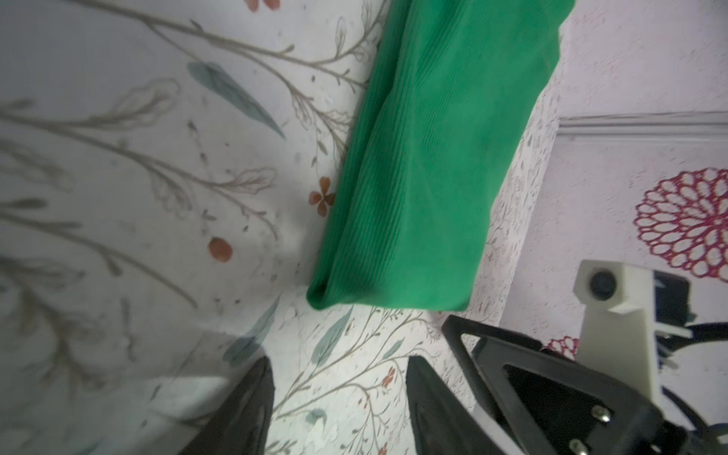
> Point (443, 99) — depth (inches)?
4.9 inches
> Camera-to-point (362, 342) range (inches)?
5.8 inches
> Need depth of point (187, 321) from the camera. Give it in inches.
2.9 inches
